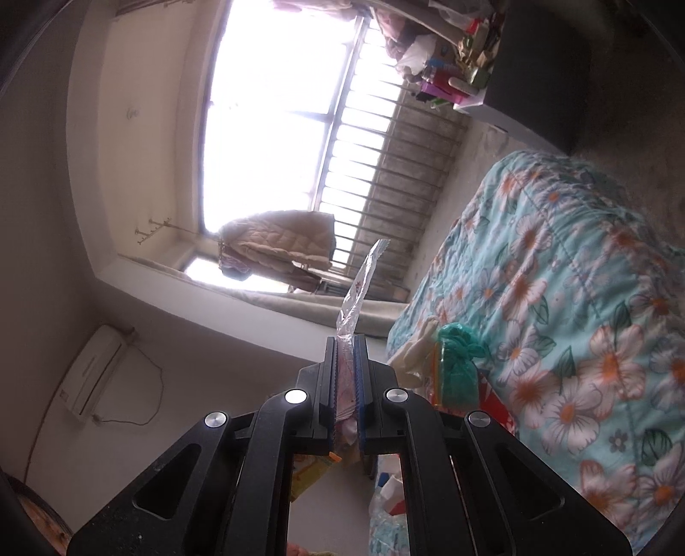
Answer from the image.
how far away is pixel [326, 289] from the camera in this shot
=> Around 77.0 inches
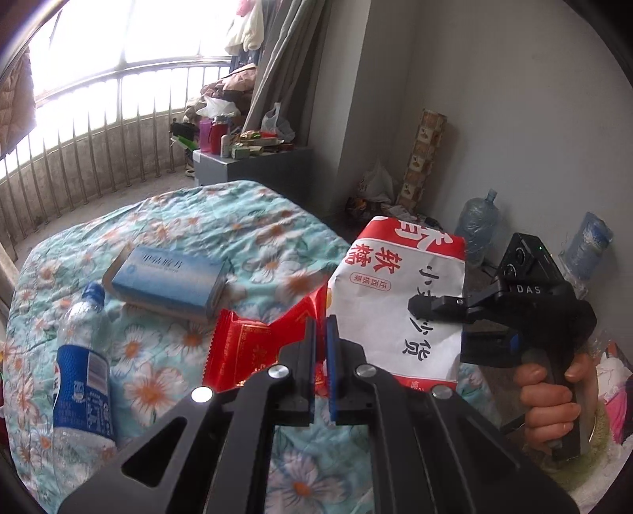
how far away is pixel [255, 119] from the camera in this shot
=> Around 44.2 inches
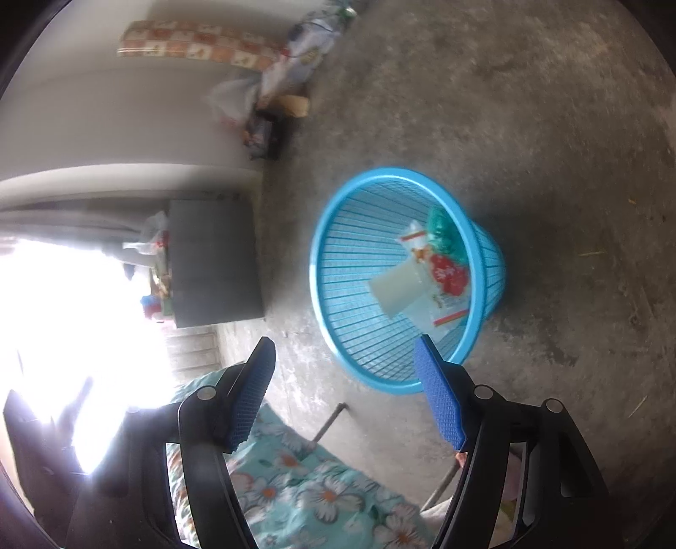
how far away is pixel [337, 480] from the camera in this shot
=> Around 8.5 inches
